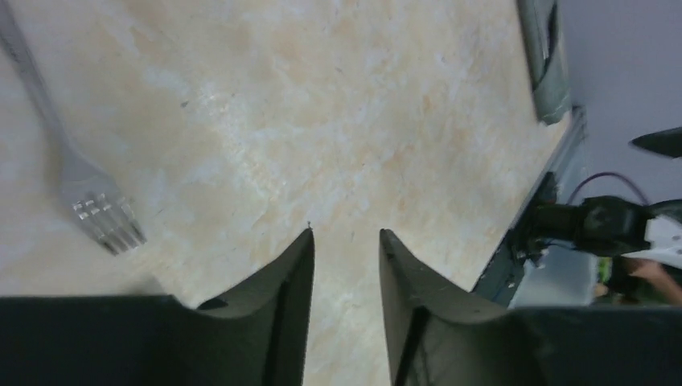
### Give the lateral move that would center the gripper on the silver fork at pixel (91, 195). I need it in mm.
Left: 136 mm

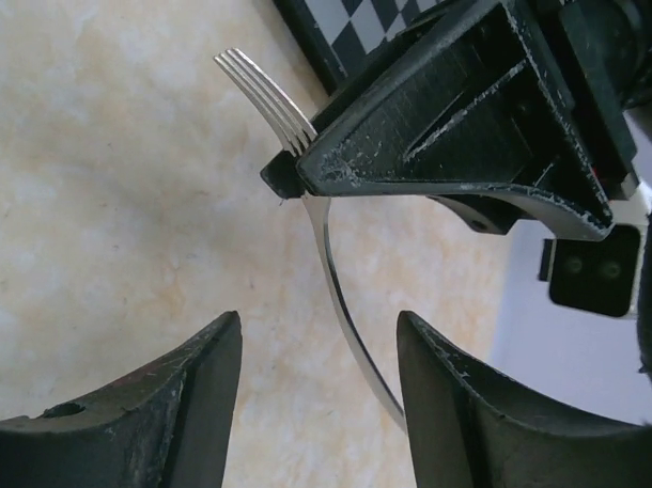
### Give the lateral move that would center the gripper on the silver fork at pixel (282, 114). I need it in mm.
Left: 11 mm

